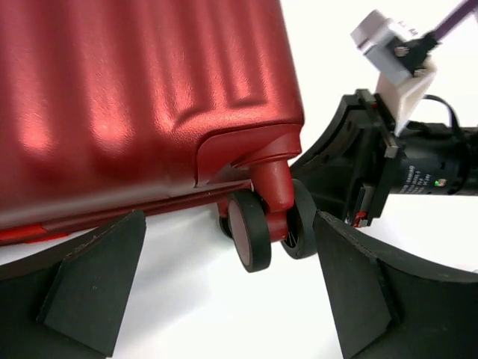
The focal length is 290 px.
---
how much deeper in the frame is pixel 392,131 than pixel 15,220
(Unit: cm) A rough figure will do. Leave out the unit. 5
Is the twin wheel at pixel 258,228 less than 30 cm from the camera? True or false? true
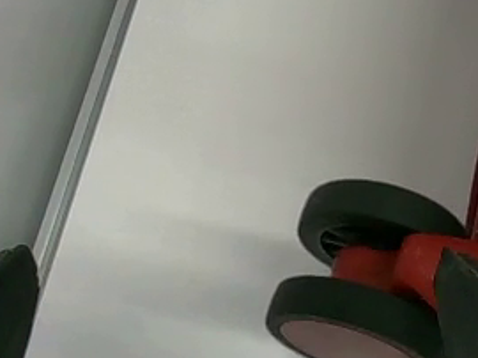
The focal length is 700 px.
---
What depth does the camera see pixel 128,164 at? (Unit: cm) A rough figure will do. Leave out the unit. 48
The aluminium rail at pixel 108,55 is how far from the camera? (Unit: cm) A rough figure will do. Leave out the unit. 51
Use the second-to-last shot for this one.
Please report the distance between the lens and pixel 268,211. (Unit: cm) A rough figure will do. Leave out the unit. 19
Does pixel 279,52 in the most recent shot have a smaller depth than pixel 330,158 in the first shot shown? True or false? false
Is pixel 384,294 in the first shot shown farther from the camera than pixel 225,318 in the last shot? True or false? false
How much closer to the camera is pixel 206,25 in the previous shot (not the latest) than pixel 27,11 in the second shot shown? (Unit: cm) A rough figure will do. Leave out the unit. 36
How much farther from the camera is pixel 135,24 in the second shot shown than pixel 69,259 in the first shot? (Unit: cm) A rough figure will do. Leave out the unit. 42
